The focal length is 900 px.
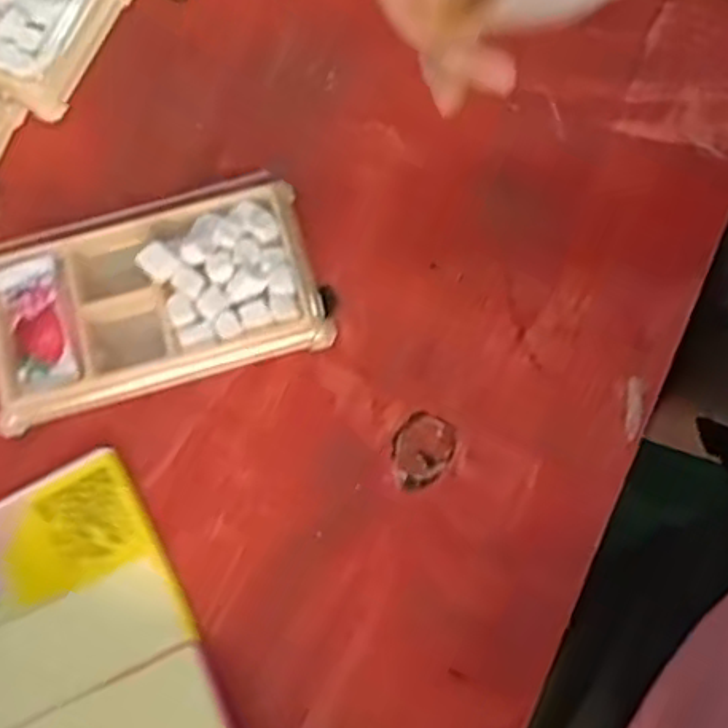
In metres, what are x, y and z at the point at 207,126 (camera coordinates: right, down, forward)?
(-0.071, -0.108, 0.422)

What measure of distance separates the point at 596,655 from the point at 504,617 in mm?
121

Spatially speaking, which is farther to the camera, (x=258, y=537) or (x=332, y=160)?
(x=332, y=160)

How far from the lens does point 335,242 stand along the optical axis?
1.297ft

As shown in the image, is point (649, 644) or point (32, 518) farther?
point (649, 644)

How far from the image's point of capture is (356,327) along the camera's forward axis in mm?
380

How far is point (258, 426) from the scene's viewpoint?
36.7 cm

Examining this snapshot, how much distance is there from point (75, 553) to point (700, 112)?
32.8 cm

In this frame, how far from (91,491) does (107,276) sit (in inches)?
3.61

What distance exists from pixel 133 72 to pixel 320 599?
0.264m

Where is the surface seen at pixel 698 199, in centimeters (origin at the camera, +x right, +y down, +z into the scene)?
(14.6, -7.1, 39.3)

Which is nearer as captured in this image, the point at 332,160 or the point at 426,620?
the point at 426,620

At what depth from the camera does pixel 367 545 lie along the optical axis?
348 mm

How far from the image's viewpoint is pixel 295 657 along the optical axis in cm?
32.9

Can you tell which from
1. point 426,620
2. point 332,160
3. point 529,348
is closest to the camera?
point 426,620

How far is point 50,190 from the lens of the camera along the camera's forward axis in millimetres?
416

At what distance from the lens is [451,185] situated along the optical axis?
40.0cm

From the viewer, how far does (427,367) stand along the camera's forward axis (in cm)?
37.3

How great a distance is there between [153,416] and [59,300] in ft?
0.208

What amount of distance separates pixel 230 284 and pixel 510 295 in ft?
0.386

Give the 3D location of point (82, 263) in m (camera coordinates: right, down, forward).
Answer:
(-0.118, -0.042, 0.385)

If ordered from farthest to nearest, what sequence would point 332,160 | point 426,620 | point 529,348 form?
point 332,160 > point 529,348 > point 426,620

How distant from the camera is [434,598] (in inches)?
13.42
